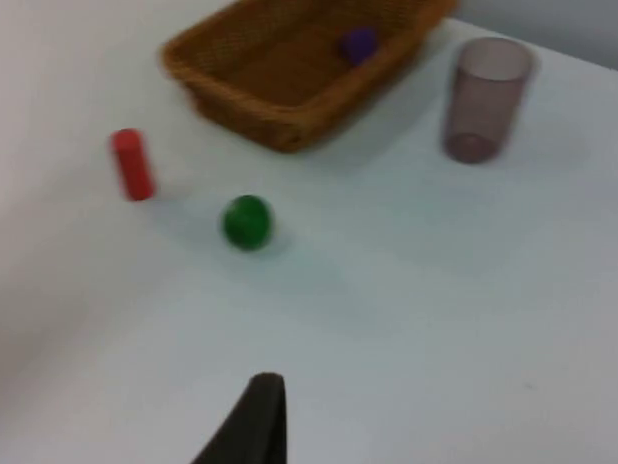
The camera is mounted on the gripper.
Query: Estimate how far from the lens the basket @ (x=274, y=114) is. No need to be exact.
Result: About 55 cm.
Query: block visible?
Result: Yes.
